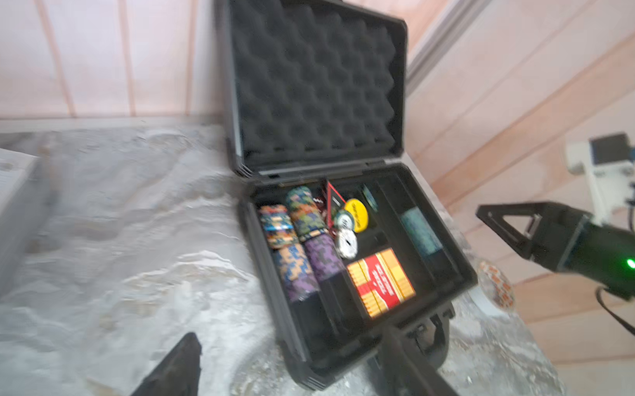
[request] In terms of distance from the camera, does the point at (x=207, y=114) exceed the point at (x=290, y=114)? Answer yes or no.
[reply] Yes.
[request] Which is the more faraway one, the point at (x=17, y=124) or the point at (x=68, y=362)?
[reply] The point at (x=17, y=124).
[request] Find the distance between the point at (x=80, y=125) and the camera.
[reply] 300 millimetres.
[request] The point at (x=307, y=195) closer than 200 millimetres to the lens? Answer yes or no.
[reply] No.
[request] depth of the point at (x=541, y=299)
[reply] 538 millimetres.
